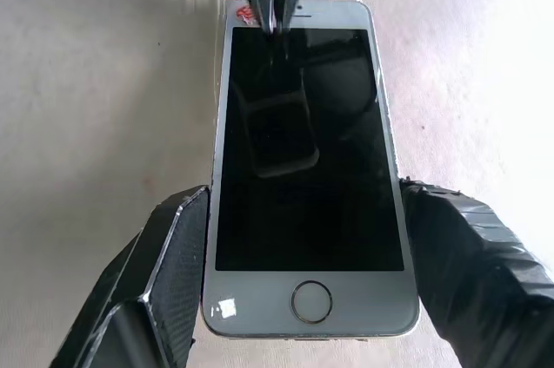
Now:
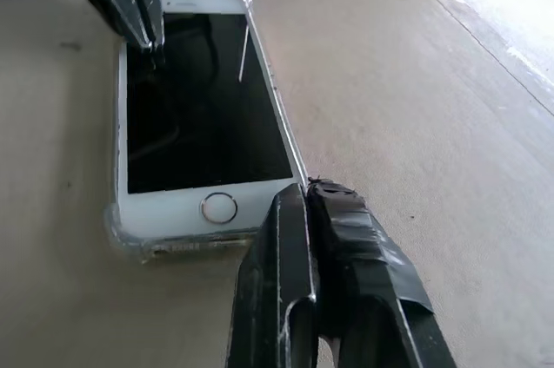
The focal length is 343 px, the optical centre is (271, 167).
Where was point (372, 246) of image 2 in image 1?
on the gripper
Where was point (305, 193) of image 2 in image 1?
on the gripper
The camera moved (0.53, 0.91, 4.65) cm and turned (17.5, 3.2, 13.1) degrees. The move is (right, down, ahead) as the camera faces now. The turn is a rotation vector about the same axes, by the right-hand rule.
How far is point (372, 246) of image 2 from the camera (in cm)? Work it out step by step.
Match in image 1: it moves with the camera, so can't triangulate
Depth by eye ≈ 6.5 cm
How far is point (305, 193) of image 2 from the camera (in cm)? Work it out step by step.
Match in image 1: it moves with the camera, so can't triangulate
Depth by eye ≈ 8.8 cm
